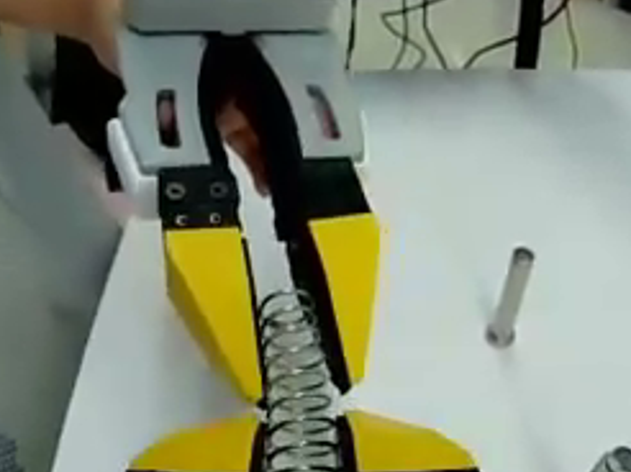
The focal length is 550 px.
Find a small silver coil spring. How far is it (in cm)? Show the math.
Location: (298, 404)
Edges: (264, 391), (334, 388)
Size in the image = sqrt((334 - 264)^2 + (391 - 388)^2) = 70 px
Physical size ≈ 1.7 cm
Distance from the camera = focal length * physical size / size in the image = 550 * 1.7 / 70 = 13.4 cm
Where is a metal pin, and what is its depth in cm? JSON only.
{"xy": [504, 327], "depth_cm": 26.3}
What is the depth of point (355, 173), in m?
0.176
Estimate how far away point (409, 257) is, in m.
0.337
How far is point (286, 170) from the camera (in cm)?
18.3
